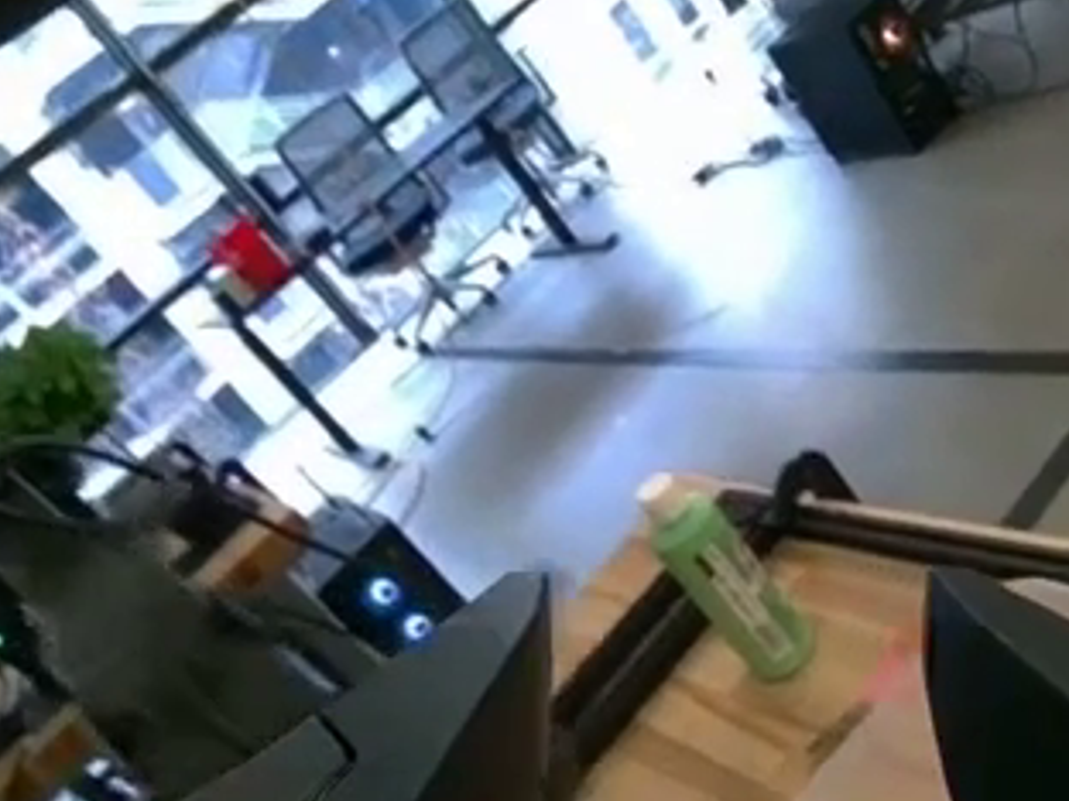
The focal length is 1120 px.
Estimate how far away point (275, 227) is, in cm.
438.4
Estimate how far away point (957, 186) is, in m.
3.287
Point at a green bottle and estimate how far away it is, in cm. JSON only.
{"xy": [700, 549], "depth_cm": 70.1}
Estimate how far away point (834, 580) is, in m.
0.802
